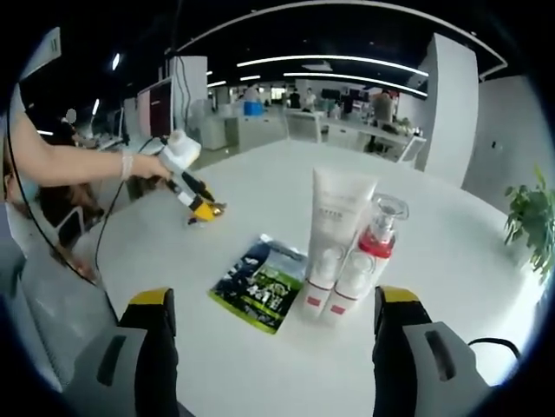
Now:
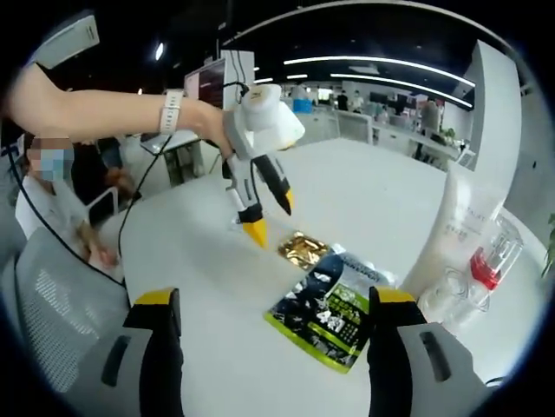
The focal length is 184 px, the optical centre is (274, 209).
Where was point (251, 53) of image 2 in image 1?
[205, 57]
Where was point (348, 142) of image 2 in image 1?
[294, 142]
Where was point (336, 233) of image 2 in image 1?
[266, 225]
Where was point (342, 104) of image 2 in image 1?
[294, 102]
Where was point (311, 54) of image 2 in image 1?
[264, 55]
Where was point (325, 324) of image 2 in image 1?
[253, 296]
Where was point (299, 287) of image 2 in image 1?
[234, 270]
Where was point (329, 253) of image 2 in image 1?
[257, 242]
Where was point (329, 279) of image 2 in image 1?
[257, 262]
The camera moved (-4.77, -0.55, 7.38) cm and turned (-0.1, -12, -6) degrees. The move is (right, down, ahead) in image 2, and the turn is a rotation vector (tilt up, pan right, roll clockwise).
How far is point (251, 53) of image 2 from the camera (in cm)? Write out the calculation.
In image 1: (205, 57)
Lens distortion: too large to triangulate
Depth ≈ 339.1 cm
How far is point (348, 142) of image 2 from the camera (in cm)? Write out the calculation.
In image 1: (294, 142)
Lens distortion: too large to triangulate
Depth ≈ 93.5 cm
